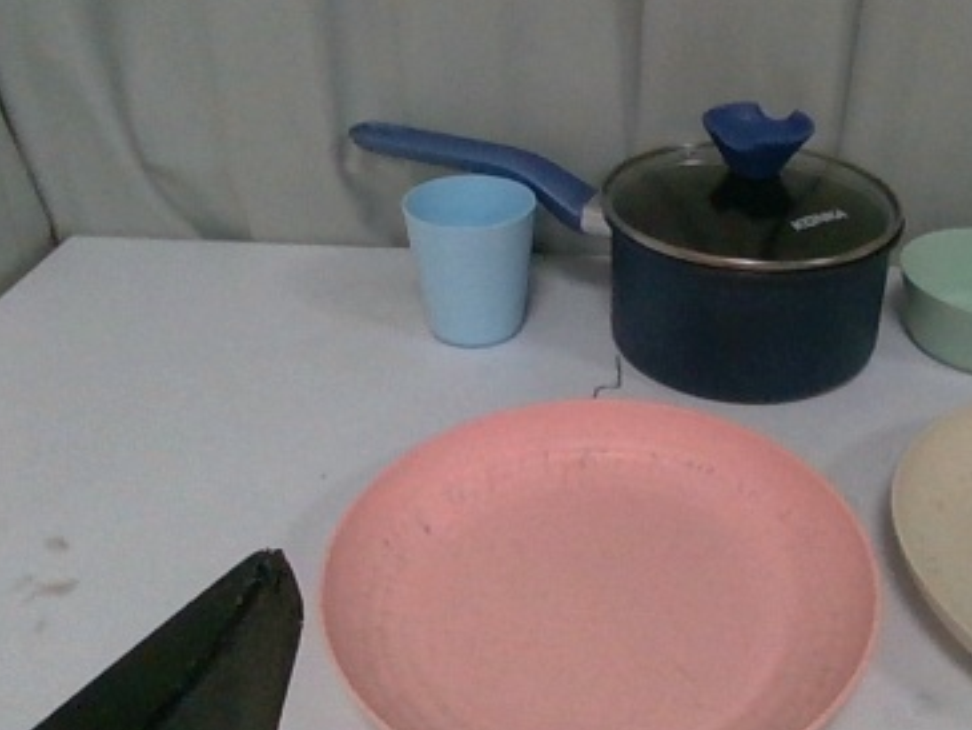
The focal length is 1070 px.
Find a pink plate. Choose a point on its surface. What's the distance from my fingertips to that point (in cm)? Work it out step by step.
Where the fingertips would meet: at (706, 561), depth ≈ 10.2 cm
Pink plate: at (600, 598), depth ≈ 45.7 cm
Ahead = object depth - fingertip depth = 45.7 - 10.2 = 35.5 cm
Right of the fingertips ≈ -1.4 cm
Down from the fingertips ≈ 9.0 cm
Straight-line distance = sqrt(ahead^2 + right^2 + down^2) = sqrt(35.5^2 + (-1.4)^2 + 9.0^2) = 36.6 cm
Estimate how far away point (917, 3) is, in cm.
60.9
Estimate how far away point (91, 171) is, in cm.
71.2
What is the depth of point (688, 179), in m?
0.619
